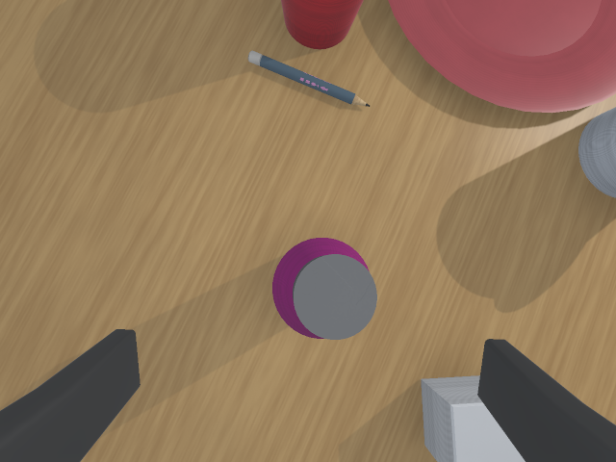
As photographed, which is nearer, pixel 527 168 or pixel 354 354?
pixel 354 354

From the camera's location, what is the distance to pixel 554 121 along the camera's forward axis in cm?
27.7

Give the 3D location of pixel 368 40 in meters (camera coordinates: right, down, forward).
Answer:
(0.049, -0.155, 0.272)

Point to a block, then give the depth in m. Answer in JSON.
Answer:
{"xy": [462, 423], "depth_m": 0.203}

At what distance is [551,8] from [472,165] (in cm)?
15.4

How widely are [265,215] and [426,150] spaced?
13.9 cm

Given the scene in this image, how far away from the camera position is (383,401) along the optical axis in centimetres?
24.7

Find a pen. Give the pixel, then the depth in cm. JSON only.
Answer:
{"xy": [305, 79], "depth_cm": 25.7}

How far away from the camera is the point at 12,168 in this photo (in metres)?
0.24

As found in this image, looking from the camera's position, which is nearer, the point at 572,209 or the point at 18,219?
the point at 18,219

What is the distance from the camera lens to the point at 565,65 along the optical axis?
0.27m

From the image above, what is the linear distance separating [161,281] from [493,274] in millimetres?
253

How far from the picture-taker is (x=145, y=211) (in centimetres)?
24.7

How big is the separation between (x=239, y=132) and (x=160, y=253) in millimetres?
109

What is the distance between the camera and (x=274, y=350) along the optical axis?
0.24 metres

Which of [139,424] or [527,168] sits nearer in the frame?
[139,424]

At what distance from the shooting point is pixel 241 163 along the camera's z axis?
255 mm

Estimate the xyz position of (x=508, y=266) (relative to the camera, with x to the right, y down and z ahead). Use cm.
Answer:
(15.8, 2.8, 26.3)

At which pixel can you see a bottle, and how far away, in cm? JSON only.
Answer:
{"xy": [324, 290], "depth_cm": 11.8}

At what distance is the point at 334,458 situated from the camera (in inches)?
9.48
